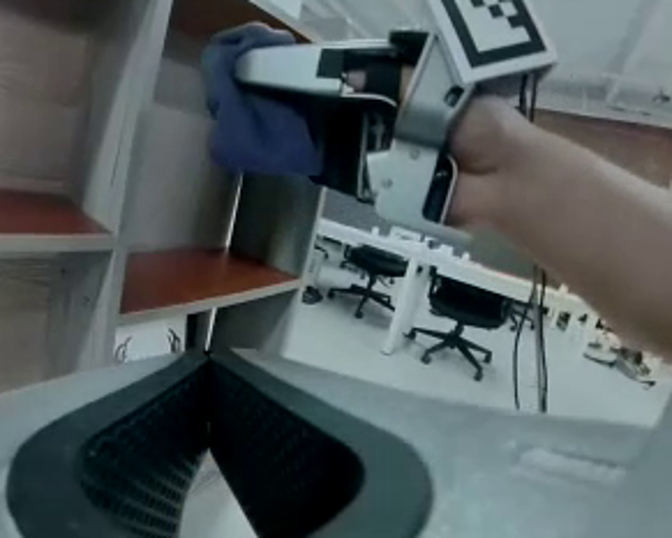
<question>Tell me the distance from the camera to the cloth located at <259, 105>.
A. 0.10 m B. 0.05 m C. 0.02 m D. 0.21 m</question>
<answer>D</answer>
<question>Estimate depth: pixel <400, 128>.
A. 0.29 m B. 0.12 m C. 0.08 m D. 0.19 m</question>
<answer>D</answer>
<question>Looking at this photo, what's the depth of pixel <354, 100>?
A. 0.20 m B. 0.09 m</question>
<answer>A</answer>
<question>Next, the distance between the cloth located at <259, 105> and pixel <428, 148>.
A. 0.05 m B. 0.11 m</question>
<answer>B</answer>
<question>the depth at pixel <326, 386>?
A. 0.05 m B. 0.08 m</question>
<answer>B</answer>
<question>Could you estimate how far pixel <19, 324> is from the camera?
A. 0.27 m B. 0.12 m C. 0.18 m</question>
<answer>A</answer>
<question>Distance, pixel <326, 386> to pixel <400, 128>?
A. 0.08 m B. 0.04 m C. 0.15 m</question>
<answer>C</answer>
